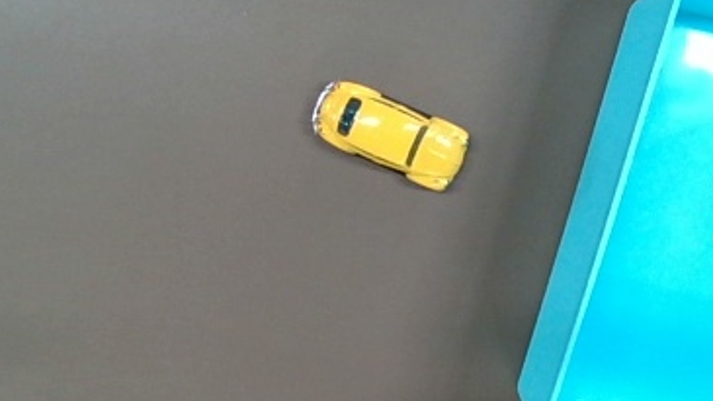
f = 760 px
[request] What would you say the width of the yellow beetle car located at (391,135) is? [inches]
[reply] I'd put it at 1.7 in.
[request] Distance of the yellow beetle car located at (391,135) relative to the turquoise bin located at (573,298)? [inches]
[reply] It's about 6.5 in.
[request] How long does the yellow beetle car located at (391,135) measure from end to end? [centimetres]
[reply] It comes to about 11.0 cm.
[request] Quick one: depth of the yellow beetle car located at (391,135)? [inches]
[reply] Depth: 20.3 in.
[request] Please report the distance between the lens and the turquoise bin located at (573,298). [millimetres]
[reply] It's about 438 mm away.
